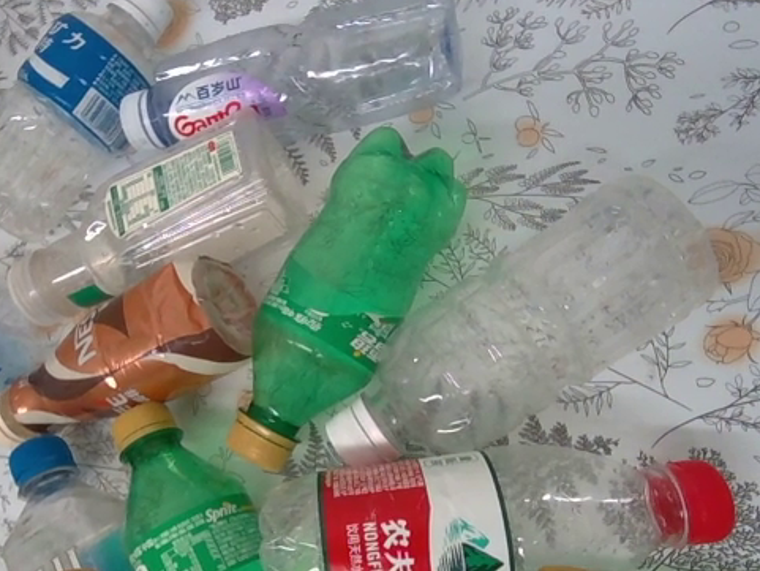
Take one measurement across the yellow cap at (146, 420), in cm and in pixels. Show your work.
Actual size ≈ 2.8 cm
Opposite edges: (113, 435), (168, 411)
Size in the image = √((168 - 113)² + (435 - 411)²) = 60 px
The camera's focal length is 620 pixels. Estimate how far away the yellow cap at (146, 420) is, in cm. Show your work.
Distance from the camera = focal length · actual size / size in the image = 620 · 2.8 / 60 = 28.9 cm
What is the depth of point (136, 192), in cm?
30.5
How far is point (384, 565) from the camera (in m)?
0.217
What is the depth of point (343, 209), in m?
0.272
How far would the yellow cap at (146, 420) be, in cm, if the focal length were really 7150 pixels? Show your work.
Distance from the camera = focal length · actual size / size in the image = 7150 · 2.8 / 60 = 333.7 cm
